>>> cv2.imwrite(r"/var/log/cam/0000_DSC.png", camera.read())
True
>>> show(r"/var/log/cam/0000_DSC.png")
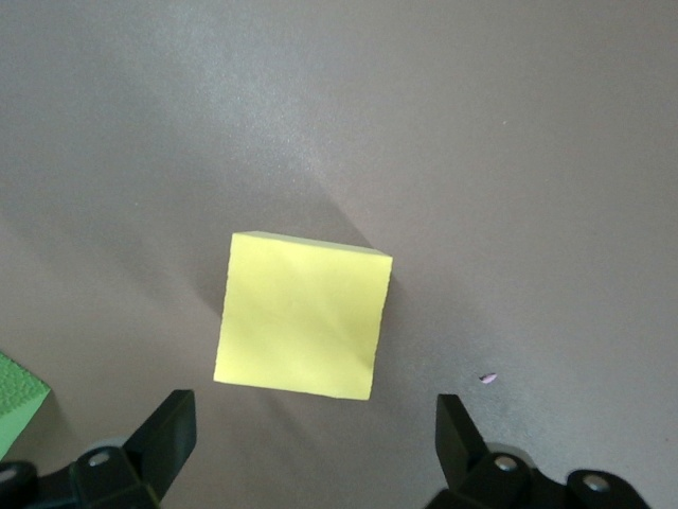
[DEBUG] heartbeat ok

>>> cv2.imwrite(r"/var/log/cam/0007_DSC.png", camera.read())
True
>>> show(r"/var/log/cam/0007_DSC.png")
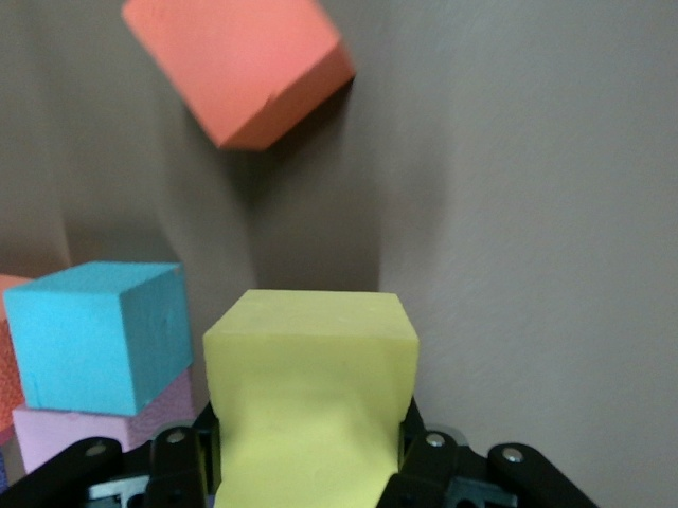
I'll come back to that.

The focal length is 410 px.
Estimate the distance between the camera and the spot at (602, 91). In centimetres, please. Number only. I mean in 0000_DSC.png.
22
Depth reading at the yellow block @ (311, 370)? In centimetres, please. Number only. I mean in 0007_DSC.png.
12
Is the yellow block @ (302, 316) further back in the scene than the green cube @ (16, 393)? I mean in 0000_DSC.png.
no
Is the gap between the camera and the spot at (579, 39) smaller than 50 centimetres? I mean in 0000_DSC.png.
yes
